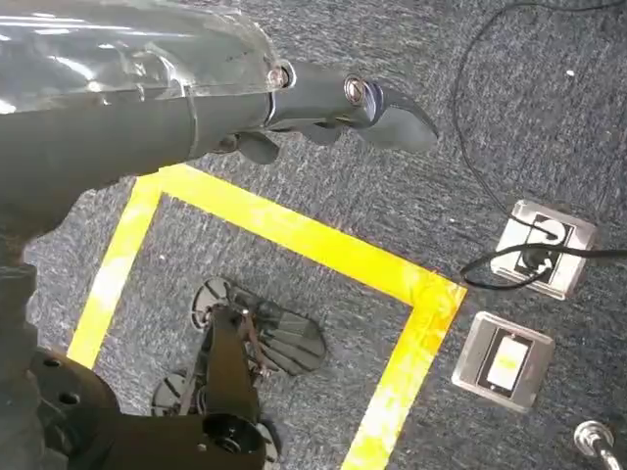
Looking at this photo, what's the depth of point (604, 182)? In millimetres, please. 624
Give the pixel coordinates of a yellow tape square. (304, 235)
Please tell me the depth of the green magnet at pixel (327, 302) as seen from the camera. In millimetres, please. green magnet not visible
